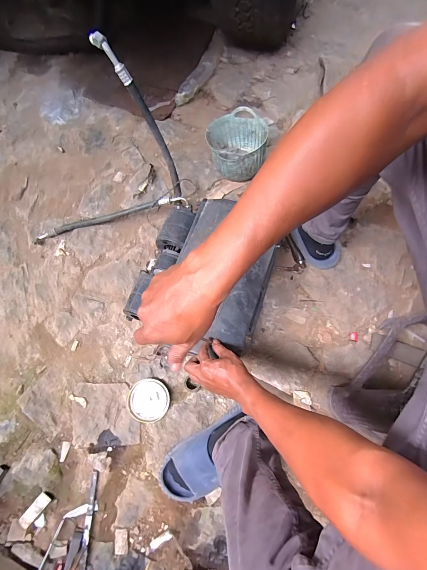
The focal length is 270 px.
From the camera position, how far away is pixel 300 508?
1.223 feet

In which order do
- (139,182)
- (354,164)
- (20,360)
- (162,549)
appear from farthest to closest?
(139,182) → (20,360) → (162,549) → (354,164)

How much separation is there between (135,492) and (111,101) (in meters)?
1.285

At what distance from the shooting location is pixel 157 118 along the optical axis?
1.006 meters

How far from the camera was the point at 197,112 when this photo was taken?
3.322 ft

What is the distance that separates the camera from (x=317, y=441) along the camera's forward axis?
0.318 metres

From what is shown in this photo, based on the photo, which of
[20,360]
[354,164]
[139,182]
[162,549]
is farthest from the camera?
[139,182]

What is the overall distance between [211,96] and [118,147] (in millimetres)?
403

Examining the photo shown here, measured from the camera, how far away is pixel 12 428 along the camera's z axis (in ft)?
2.309

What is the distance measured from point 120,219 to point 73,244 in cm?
16.6

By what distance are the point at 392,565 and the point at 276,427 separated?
16.4 centimetres

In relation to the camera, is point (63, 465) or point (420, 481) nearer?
point (420, 481)

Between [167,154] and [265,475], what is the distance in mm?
787

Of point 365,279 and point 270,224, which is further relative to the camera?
point 365,279

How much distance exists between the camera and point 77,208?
91.3cm

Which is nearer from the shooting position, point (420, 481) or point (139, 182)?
point (420, 481)

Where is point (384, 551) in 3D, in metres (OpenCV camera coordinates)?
(0.139, 0.215, 0.220)

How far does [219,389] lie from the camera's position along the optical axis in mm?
495

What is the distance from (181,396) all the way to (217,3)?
114.0 centimetres

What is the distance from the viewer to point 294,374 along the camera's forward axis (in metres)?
0.717

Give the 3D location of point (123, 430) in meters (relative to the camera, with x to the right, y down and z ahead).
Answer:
(-0.229, 0.370, 0.696)

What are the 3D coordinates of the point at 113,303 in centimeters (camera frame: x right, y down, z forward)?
(-29.4, 5.4, 80.4)

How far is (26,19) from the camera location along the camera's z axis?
1.102 meters
